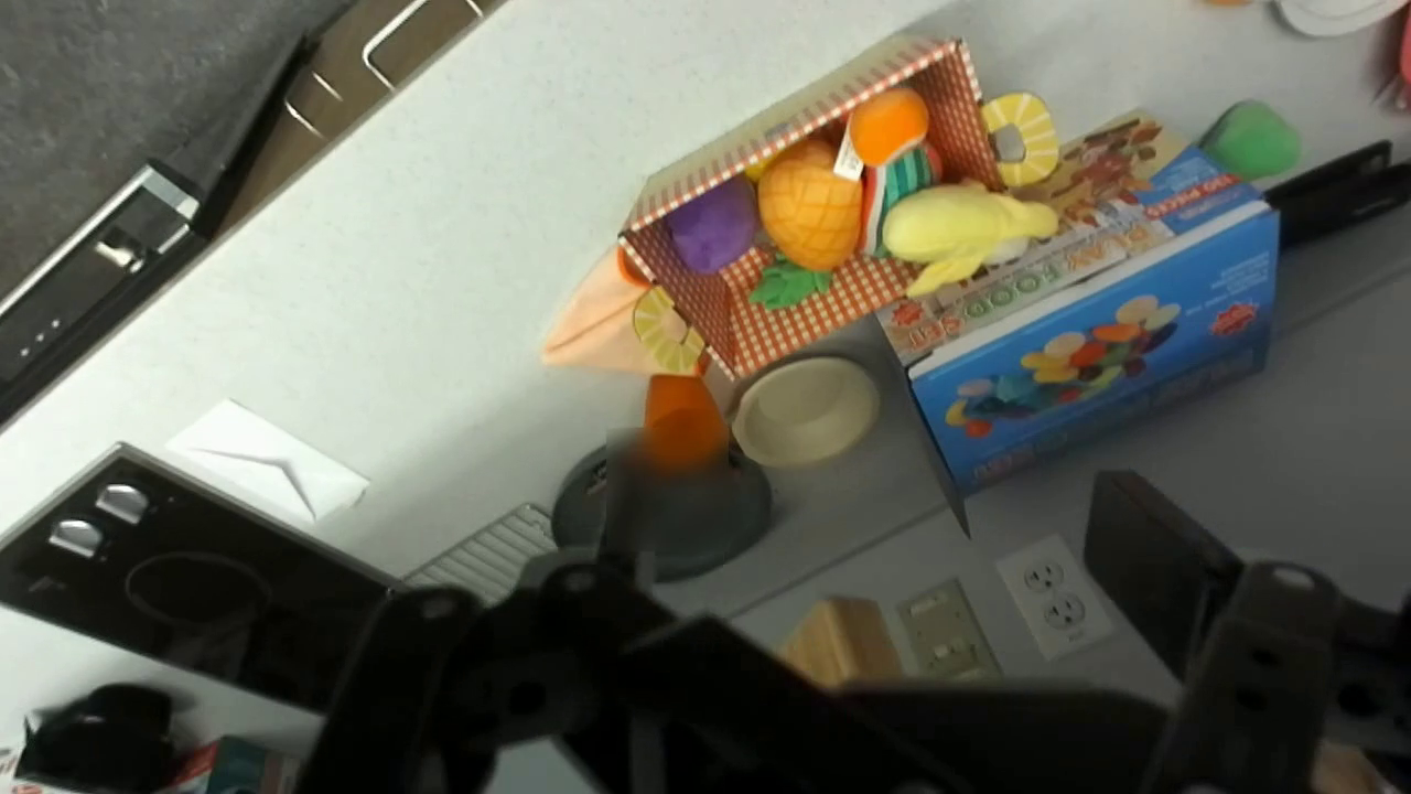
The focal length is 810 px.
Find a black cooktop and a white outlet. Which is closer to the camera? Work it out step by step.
Black cooktop: at (144, 564), depth ~ 87.9 cm
White outlet: at (1041, 571), depth ~ 78.6 cm
Comparison: 78.6 < 87.9
Closer: white outlet
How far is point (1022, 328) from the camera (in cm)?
61.0
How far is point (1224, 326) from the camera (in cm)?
64.3
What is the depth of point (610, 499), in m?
0.886
